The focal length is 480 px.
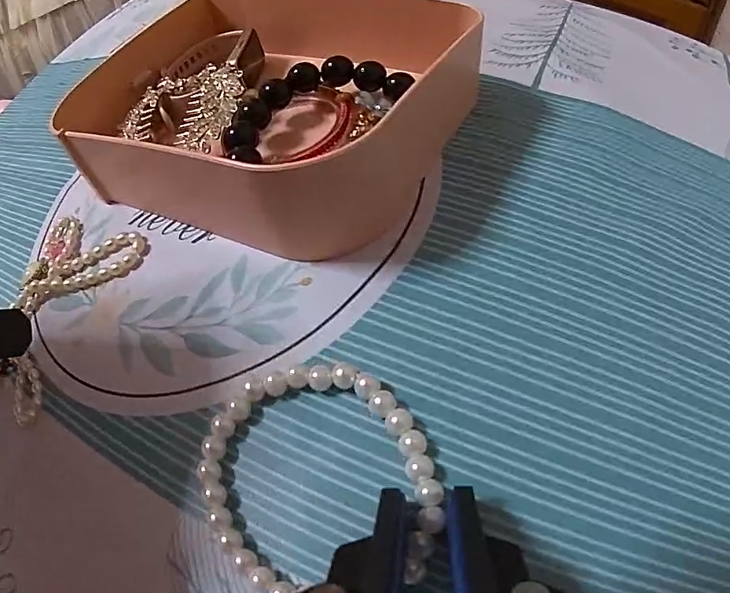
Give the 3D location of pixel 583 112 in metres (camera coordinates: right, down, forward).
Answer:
(0.099, -0.091, 0.200)

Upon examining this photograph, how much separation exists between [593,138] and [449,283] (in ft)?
0.342

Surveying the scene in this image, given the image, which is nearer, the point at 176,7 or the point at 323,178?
the point at 323,178

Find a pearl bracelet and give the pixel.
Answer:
[297,463]

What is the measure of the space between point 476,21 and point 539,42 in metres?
0.088

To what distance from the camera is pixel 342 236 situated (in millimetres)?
161

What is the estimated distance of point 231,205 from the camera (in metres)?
0.158

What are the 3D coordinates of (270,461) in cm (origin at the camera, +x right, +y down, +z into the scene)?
(-2.9, 4.8, 13.5)

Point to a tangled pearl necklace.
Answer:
(85, 268)

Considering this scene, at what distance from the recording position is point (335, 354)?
15.0 cm

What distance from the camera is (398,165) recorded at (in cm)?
15.9

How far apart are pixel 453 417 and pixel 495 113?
14.3 centimetres

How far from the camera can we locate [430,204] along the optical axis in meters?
0.178

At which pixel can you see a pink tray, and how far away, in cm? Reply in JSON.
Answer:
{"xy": [345, 213], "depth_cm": 15.3}

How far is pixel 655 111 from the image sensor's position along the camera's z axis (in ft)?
0.655

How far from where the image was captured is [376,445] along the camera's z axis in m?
0.133

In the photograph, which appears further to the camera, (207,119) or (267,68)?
(267,68)

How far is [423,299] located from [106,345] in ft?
0.397

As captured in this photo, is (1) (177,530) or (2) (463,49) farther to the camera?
(2) (463,49)

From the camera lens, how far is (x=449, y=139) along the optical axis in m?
0.195
